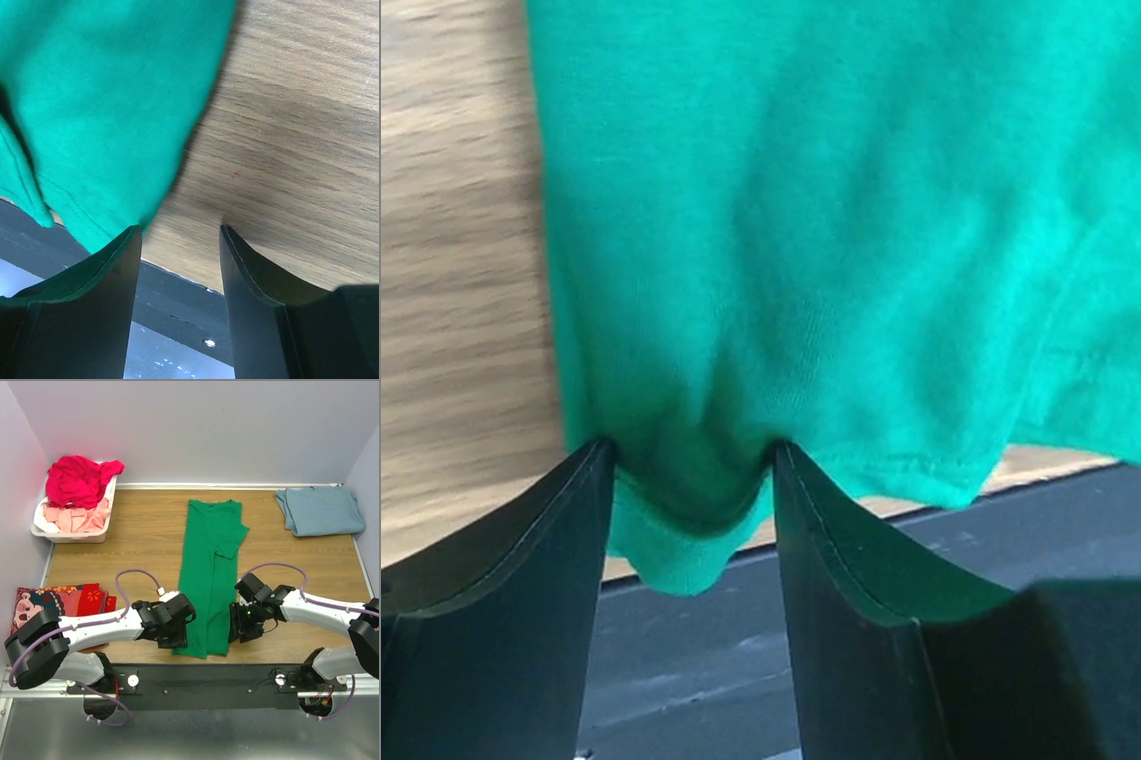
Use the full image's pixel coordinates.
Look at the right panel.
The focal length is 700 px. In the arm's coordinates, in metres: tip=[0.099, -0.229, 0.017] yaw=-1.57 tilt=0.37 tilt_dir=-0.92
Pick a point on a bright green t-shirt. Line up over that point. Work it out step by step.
Bright green t-shirt: at (857, 186)
Going straight down, the gripper lands at: (681, 443)
Gap right in the picture ≈ 0.037 m
Gap up in the picture ≈ 0.053 m
Picture right, in the arm's axes = (cos(yaw), sin(yaw)) = (cos(-1.57), sin(-1.57)) = (0.001, -1.000)
Picture up, in the arm's axes = (-sin(yaw), cos(yaw)) = (1.000, 0.001)
Move = gap right × picture right + gap up × picture up = 0.037 × (0.001, -1.000) + 0.053 × (1.000, 0.001) = (0.053, -0.037) m
New position = tip + move = (0.099, -0.229) + (0.053, -0.037) = (0.152, -0.266) m
Distance to move = √(0.053² + (-0.037)²) = 0.065 m
Lined up to begin with (within 0.02 m)? 0.065 ≥ 0.02, so no
